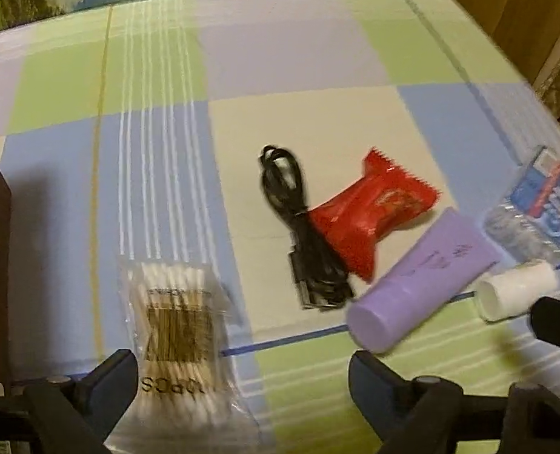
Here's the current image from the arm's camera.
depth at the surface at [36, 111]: 11.2 inches.
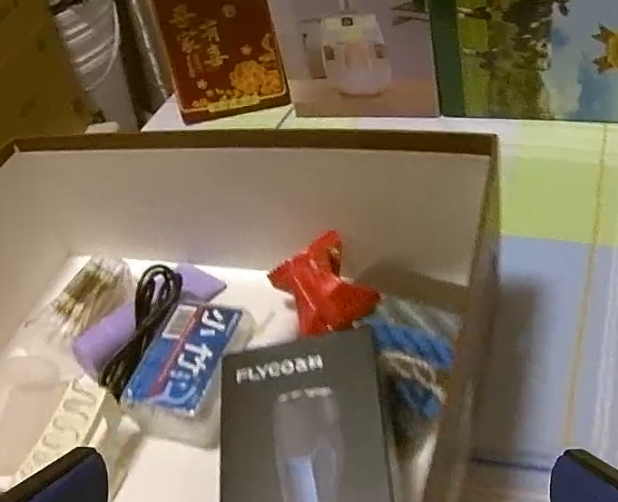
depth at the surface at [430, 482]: 8.4 inches.
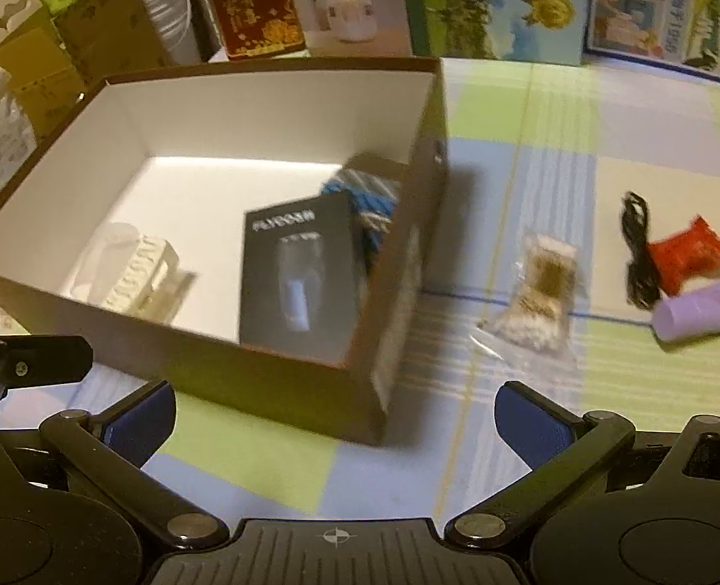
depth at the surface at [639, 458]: 3.2 inches.
